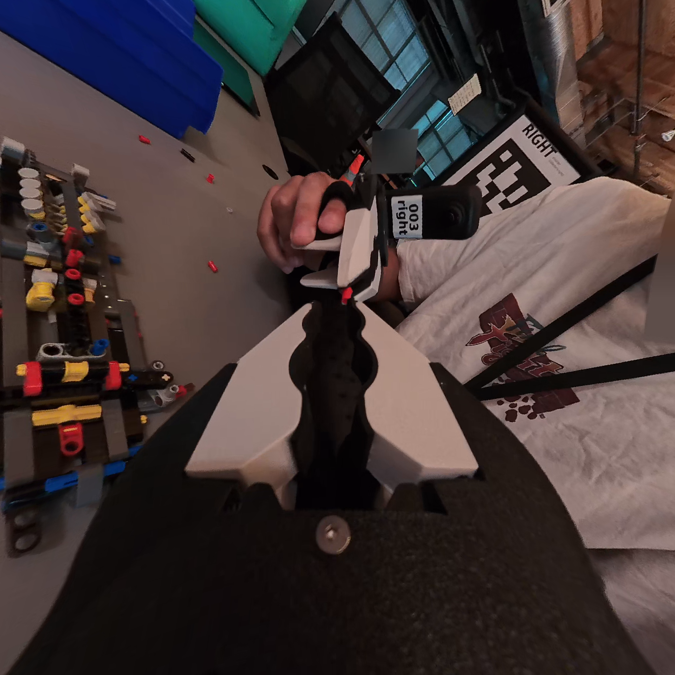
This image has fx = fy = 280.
distance from camera to the point at column 504, row 309?
(1) 8.6 inches
(2) 3.2 inches
(3) 14.1 inches
(4) 5.3 inches
(3) 14.1 inches

distance from camera to the point at column 394, row 349?
(1) 2.4 inches
(2) 4.0 inches
(2) 4.0 inches

distance from camera to the point at column 667, row 155?
(1) 34.6 inches
(2) 131.9 inches
(3) 67.6 inches
(4) 17.7 inches
(2) 131.9 inches

